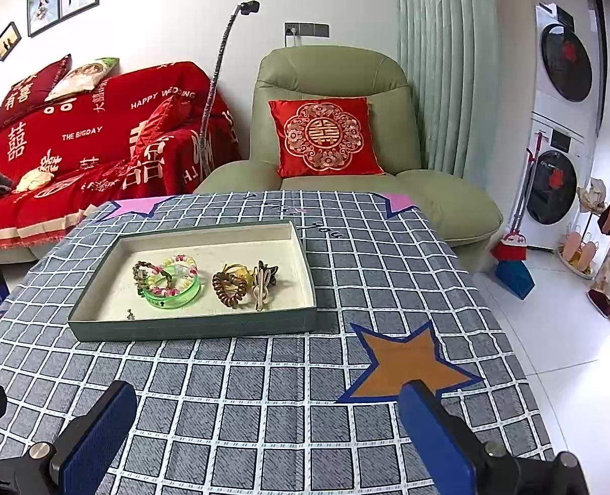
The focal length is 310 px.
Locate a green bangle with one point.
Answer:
(181, 298)

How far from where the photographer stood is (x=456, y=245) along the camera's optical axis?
863 mm

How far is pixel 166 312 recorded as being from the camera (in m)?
0.34

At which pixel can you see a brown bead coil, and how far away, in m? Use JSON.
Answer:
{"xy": [230, 285], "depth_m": 0.373}

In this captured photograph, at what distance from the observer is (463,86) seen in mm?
1001

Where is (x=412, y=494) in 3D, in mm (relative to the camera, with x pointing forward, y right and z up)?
(174, 92, -184)

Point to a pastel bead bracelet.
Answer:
(179, 261)

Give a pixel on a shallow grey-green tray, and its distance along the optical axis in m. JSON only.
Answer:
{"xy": [194, 328], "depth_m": 0.299}

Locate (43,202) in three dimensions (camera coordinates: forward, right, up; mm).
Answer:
(1044, -1168, 264)

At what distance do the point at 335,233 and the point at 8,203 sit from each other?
66.78 inches

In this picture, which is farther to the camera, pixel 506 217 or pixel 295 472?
pixel 506 217

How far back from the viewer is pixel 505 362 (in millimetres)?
288

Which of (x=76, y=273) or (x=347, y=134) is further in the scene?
(x=347, y=134)

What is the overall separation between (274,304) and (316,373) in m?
0.11

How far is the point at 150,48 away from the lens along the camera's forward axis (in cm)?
147.6

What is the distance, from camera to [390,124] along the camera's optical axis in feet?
4.19

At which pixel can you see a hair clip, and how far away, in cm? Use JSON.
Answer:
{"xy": [263, 279], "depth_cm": 37.4}

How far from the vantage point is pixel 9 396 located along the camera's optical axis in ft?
0.65

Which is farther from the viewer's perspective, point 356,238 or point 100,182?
point 100,182

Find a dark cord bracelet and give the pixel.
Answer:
[143,271]

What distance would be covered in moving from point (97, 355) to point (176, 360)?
0.326 feet

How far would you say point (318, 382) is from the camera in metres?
0.27

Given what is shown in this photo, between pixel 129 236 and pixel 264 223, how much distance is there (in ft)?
0.73
